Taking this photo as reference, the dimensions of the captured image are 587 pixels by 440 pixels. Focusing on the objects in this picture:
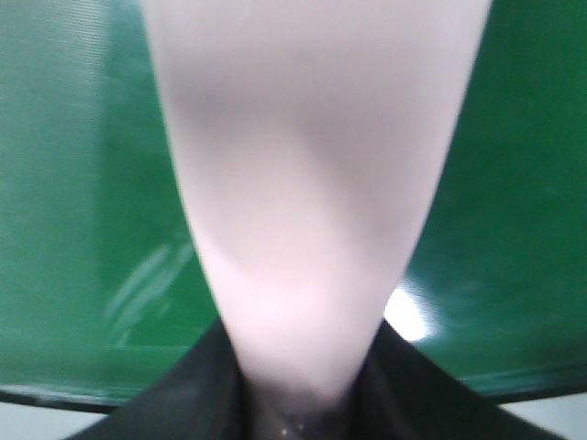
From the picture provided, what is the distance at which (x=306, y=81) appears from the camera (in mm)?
82

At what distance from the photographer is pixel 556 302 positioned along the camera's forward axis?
204 mm

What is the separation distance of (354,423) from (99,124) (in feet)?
0.48

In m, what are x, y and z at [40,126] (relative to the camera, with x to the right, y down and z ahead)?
(-0.101, -0.031, 0.183)

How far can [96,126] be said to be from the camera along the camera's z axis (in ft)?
0.60

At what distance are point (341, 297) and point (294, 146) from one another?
4.7cm

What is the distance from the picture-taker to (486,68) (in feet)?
0.52

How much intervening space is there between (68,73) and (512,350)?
8.76 inches

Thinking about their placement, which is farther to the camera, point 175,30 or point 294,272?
point 175,30

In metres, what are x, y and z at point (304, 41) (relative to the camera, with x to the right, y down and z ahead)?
(0.002, -0.028, 0.078)

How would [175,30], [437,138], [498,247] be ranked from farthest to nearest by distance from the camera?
[498,247] → [437,138] → [175,30]

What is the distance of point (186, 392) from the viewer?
0.07 m

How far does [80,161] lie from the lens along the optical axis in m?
0.19

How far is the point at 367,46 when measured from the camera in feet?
0.25

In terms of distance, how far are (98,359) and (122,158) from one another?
4.71 inches

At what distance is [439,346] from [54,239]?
0.19 metres

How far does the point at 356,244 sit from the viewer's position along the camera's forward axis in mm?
85

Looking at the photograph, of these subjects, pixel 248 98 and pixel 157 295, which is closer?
pixel 248 98

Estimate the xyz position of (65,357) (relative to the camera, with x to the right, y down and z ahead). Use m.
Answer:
(-0.117, 0.079, 0.236)

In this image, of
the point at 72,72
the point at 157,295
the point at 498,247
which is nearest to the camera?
the point at 72,72

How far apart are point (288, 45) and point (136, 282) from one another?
0.554ft

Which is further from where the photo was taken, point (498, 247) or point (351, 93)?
point (498, 247)

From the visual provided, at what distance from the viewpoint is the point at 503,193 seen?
7.34 inches
